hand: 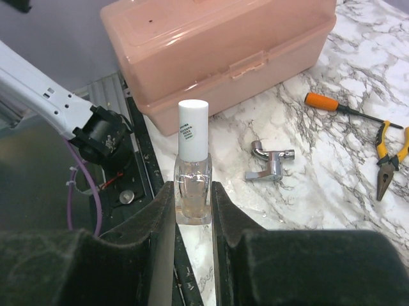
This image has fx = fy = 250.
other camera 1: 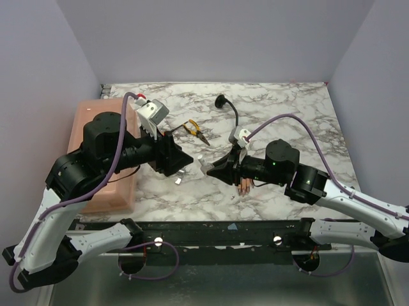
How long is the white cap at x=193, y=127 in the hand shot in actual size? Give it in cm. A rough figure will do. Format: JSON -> {"result_cm": 3}
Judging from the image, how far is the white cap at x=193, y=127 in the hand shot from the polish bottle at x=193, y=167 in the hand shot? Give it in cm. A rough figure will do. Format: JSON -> {"result_cm": 2}
